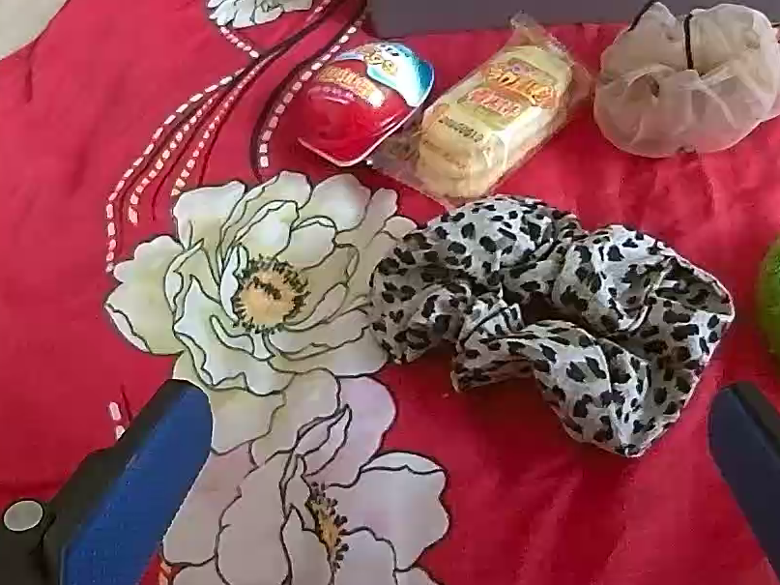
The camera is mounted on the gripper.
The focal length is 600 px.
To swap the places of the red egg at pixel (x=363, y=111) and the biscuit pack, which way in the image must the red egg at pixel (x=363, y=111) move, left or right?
right
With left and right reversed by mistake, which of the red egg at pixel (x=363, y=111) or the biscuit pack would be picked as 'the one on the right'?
the red egg
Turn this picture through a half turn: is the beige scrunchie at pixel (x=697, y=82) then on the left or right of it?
left
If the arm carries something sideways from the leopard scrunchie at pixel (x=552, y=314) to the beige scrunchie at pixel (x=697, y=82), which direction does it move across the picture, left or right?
right
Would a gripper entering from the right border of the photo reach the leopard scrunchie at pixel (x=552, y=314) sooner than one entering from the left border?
yes
